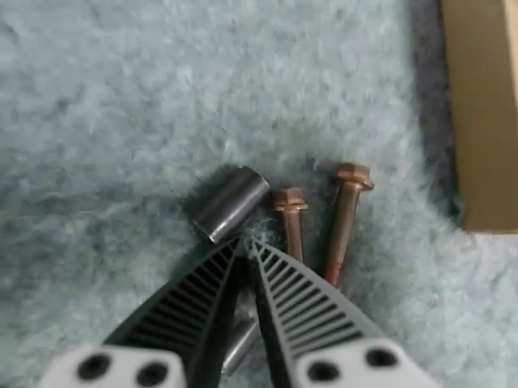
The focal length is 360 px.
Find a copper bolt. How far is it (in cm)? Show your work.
Pixel: (288, 200)
Endpoints: (286, 189), (302, 248)
Size in the image = √((302 - 286)² + (248 - 189)²) = 61 px
Actual size ≈ 2.8 cm
Depth = focal length × actual size / size in the image = 360 × 2.8 / 61 = 16.5 cm
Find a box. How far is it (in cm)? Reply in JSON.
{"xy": [481, 27], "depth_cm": 18.5}
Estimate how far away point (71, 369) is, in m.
0.070
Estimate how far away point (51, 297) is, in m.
0.144
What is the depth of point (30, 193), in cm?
14.9
